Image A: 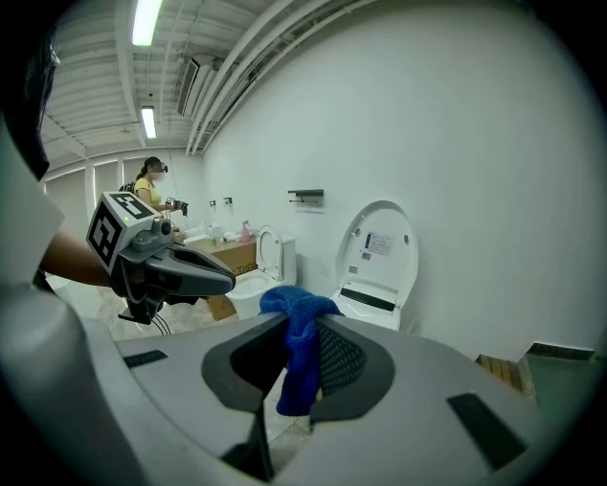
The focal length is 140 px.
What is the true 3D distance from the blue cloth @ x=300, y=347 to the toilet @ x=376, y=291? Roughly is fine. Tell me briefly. Best guess: 81 cm.
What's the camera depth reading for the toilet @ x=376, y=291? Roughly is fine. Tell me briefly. 75 cm.
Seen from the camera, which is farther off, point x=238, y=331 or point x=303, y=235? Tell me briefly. Point x=303, y=235, it's more distant.
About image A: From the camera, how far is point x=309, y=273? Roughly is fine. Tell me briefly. 133 cm, roughly.
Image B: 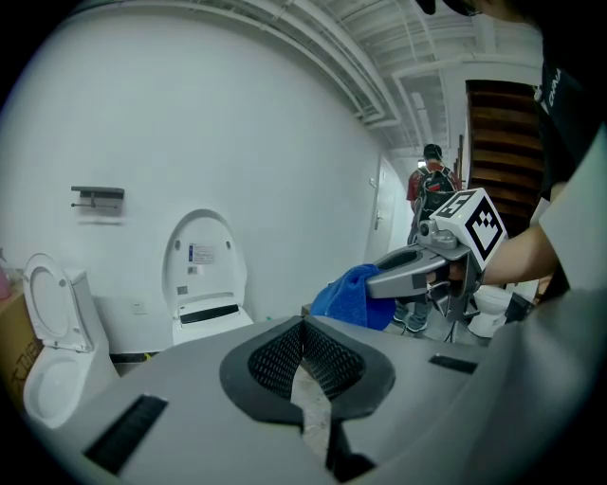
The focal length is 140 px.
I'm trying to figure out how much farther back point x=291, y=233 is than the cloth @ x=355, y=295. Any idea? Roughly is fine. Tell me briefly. Point x=291, y=233 is farther by 101 cm.
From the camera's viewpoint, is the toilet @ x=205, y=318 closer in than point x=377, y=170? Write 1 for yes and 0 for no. 1
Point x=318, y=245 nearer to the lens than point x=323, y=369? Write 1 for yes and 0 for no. 0
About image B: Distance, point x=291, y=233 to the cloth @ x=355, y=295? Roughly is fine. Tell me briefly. Somewhere around 103 cm.
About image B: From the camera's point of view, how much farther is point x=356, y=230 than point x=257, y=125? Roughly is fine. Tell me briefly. Depth difference is 104 cm.
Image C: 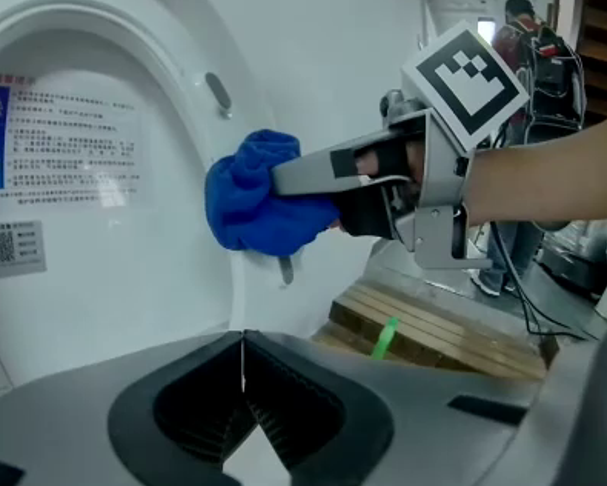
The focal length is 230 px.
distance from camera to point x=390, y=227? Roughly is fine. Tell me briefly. I'd estimate 21 cm.
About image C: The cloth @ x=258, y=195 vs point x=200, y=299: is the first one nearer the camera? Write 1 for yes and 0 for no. 1
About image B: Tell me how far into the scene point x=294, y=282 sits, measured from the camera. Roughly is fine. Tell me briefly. 128 cm from the camera.
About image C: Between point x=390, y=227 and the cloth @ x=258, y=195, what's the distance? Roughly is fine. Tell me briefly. Somewhere around 12 cm.
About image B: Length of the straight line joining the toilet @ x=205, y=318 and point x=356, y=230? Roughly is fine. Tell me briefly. Best guess: 182 cm.
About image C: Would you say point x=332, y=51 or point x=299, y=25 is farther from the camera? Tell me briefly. Probably point x=332, y=51.
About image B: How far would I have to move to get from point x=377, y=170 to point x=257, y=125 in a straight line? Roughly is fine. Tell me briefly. Roughly 201 cm.
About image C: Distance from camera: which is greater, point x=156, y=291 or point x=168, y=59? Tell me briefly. My answer is point x=156, y=291.
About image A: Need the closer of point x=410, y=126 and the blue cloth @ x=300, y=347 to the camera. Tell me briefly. The blue cloth @ x=300, y=347 is closest.
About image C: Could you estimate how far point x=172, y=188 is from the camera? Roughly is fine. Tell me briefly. The camera is 20 cm from point x=172, y=188.
